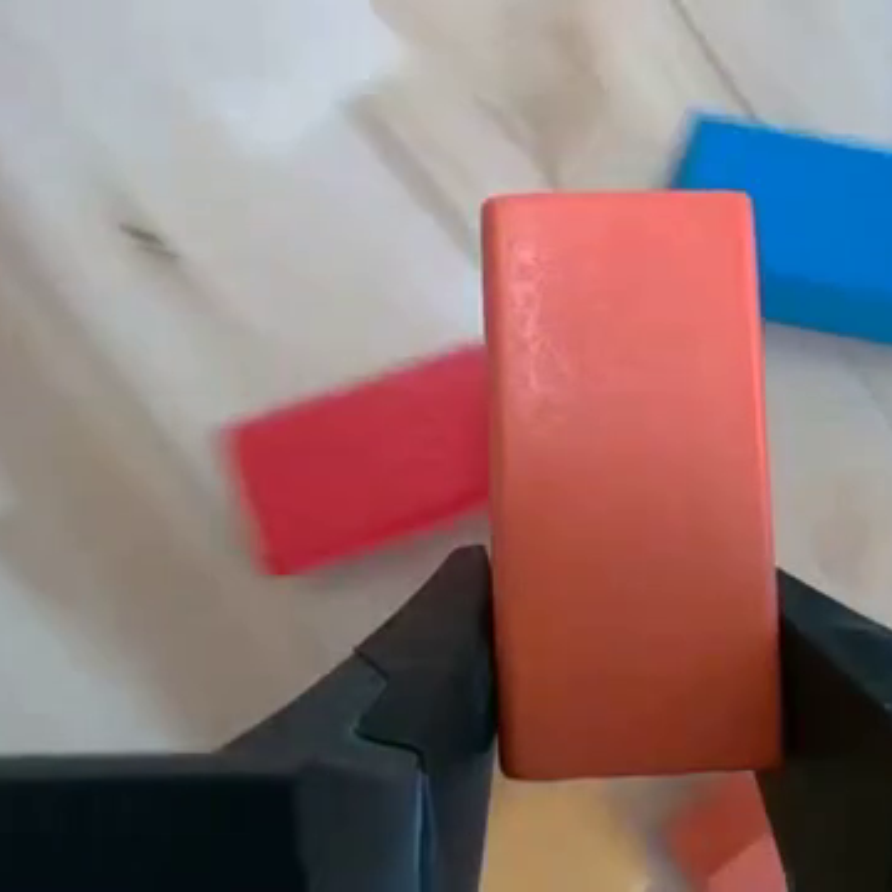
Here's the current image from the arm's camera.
With y pointing up, when moving the mouse from the blue bar at pixel (863,236) to the orange-red bar block at pixel (630,472), is the vertical offset positive or negative? Answer: negative
Would the red bar at pixel (343,484) lead if the red bar at pixel (343,484) and the orange-red bar block at pixel (630,472) got reeled in toward the camera together? Answer: no
When adding a border on one side to centre the orange-red bar block at pixel (630,472), which side gets the border, left or right? Answer: right
Pushing the red bar at pixel (343,484) over toward the blue bar at pixel (863,236): right or left, camera view? Answer: right
Measuring in pixels up from the bottom edge of the photo, is the orange-red bar block at pixel (630,472) at a greater height than the blue bar at pixel (863,236)? Answer: no
A robot must reject the incorrect claim about distance to the camera. Which does it reject: the orange-red bar block at pixel (630,472) is nearer or the red bar at pixel (343,484) is nearer? Answer: the red bar is nearer
